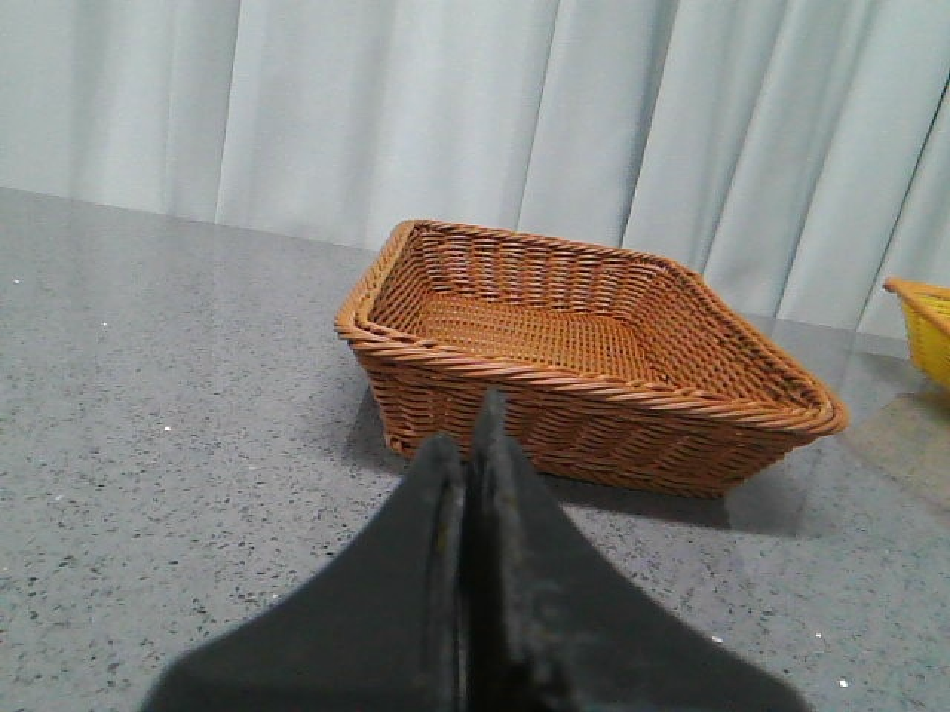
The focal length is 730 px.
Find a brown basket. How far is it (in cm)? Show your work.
Location: (593, 416)
Edges: (335, 325), (837, 398)
Span in the image = sqrt((837 - 335)^2 + (398 - 325)^2) = 507 px
True span ≈ 24.1 cm
Distance from the camera = focal length * true span / span in the image = 730 * 24.1 / 507 = 34.7 cm
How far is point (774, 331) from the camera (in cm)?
75.7
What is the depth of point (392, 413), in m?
0.34
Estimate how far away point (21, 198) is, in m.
0.74
